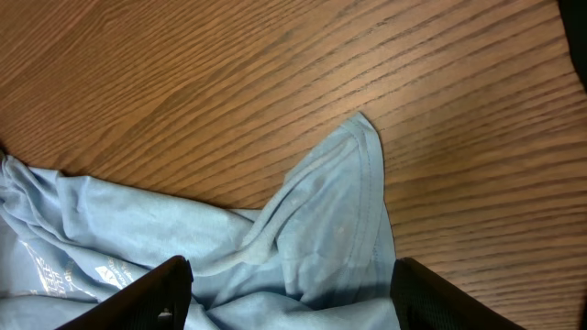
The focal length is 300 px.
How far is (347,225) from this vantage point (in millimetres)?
216

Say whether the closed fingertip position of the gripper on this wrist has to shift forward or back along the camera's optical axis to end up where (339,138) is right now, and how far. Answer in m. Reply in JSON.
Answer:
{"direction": "forward", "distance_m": 0.111}

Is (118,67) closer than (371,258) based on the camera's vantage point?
No

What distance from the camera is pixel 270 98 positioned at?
22.1 cm

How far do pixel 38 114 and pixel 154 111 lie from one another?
154 millimetres

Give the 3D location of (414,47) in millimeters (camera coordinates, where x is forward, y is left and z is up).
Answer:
(184, -76, 72)

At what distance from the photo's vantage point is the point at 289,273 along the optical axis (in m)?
0.23

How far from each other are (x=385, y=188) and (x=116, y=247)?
0.846ft

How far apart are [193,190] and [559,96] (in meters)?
0.26

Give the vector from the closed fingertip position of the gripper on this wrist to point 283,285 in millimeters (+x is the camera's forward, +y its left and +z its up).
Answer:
(143, 5, -63)

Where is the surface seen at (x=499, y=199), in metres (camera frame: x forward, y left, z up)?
(0.181, -0.128, -0.022)

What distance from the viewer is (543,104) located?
0.17 meters

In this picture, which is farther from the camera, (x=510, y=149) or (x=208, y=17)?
(x=208, y=17)

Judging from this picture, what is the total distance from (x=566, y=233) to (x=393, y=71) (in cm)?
13.9

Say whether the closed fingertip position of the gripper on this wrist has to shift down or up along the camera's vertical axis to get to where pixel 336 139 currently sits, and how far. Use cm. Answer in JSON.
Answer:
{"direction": "up", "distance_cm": 5.1}

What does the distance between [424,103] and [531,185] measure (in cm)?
7.9

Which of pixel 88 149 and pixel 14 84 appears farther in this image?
pixel 14 84

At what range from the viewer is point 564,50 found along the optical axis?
0.524 feet

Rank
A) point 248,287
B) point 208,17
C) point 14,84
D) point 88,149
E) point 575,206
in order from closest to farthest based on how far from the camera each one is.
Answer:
1. point 575,206
2. point 208,17
3. point 248,287
4. point 88,149
5. point 14,84

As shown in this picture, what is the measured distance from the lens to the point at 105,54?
26.6 centimetres

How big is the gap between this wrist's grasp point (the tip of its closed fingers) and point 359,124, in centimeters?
12.9

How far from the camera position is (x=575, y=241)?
6.76 inches

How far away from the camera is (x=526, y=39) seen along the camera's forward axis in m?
0.16

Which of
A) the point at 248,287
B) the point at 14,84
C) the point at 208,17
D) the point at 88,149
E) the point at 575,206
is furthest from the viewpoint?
the point at 14,84

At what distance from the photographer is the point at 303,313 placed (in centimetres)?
21.4

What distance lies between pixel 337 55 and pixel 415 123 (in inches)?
2.70

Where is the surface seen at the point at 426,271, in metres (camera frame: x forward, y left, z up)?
(0.080, -0.037, -0.029)
